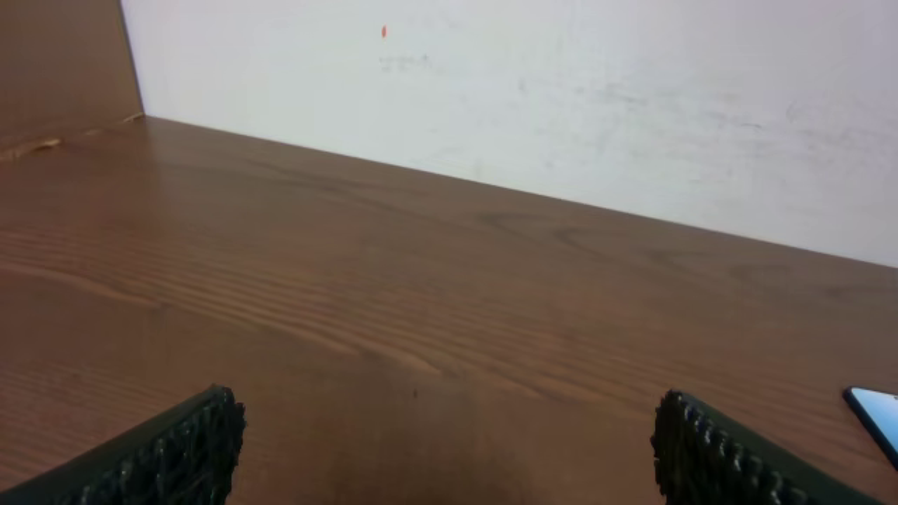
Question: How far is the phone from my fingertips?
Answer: approximately 42.1 centimeters

